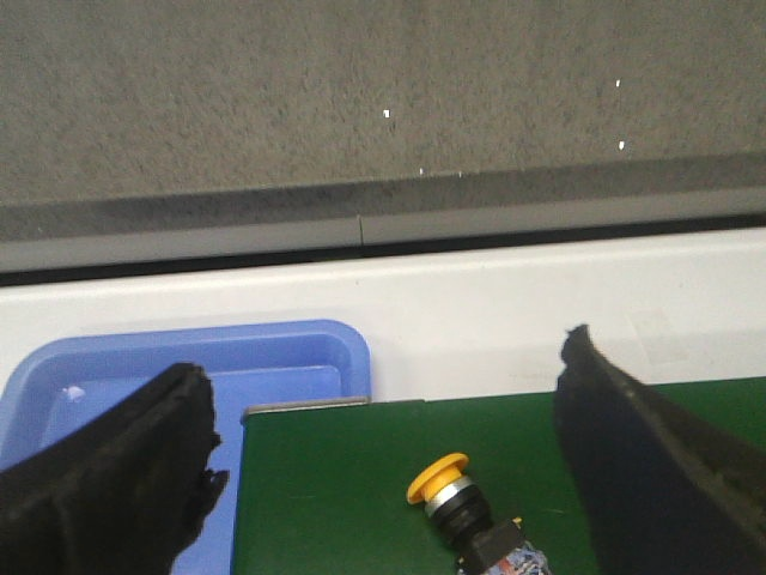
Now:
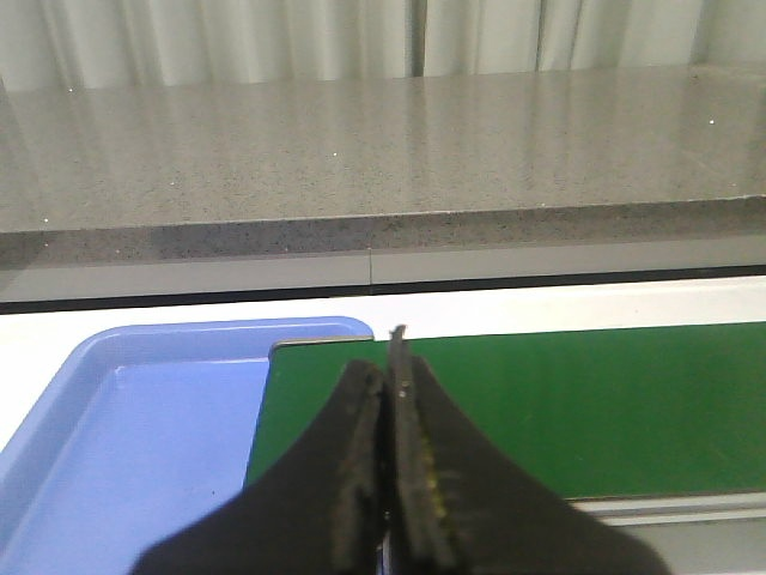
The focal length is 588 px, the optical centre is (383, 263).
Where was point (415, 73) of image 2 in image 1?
out of view
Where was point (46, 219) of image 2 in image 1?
out of view
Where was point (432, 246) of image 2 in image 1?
[436, 207]
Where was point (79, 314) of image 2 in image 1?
[11, 295]
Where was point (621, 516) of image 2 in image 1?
out of view
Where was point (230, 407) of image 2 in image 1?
hidden
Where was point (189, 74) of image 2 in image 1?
out of view
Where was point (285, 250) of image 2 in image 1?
[252, 219]
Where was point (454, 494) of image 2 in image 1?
on the gripper
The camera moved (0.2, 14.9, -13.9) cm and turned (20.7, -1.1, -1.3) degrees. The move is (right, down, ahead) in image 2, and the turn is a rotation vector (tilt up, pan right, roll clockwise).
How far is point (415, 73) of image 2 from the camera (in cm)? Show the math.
Match in image 1: out of view, so can't triangulate
Estimated depth ≈ 106.9 cm
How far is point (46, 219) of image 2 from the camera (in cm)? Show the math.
Match in image 1: out of view, so can't triangulate
Estimated depth ≈ 60.4 cm
